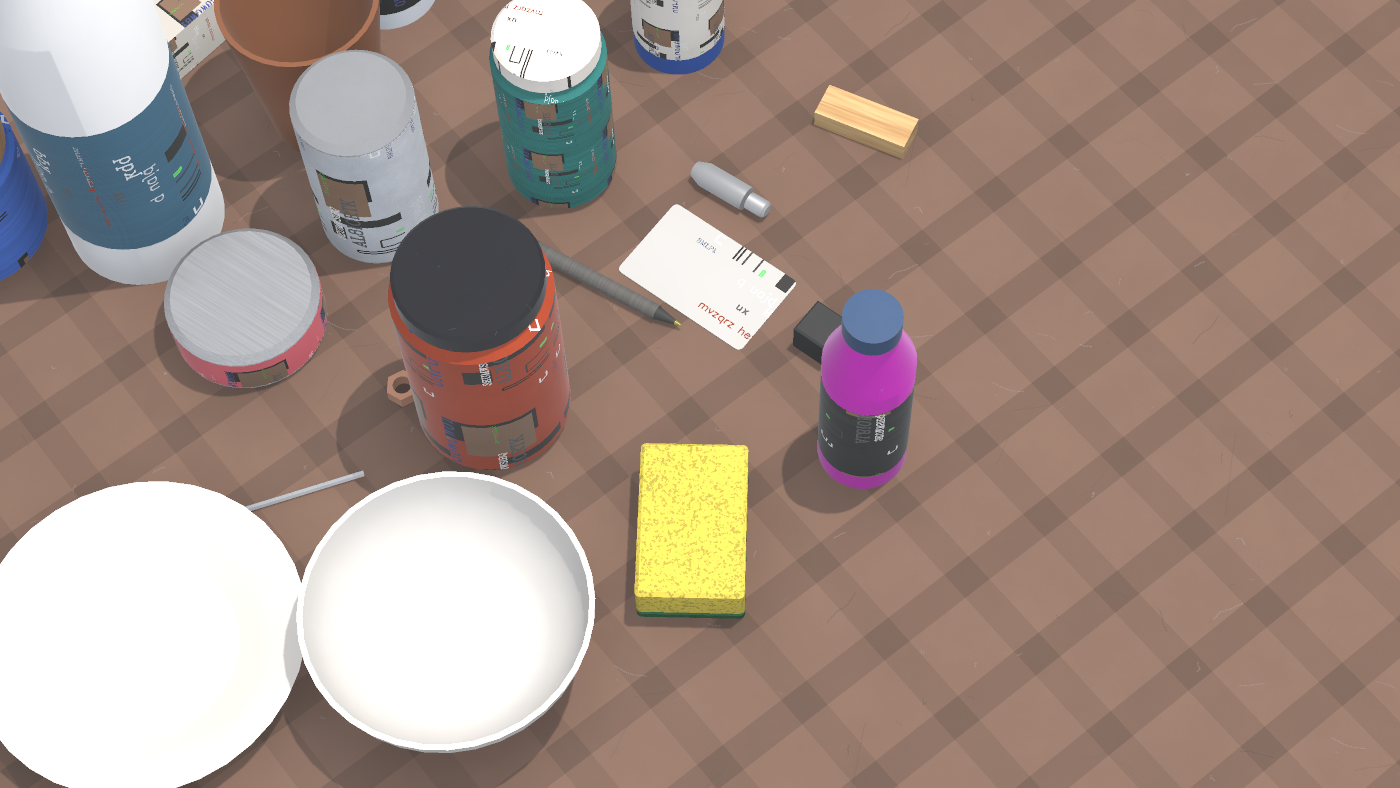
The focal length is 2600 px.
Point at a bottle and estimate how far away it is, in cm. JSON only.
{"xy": [866, 392], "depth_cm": 129.0}
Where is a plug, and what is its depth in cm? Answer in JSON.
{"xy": [729, 188], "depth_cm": 145.7}
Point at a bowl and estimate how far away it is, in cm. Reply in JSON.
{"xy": [446, 611], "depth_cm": 135.8}
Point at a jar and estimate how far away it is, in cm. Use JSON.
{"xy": [553, 101], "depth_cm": 136.6}
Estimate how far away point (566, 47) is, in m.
1.36
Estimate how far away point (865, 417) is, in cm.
131.0
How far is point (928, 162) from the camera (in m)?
1.48
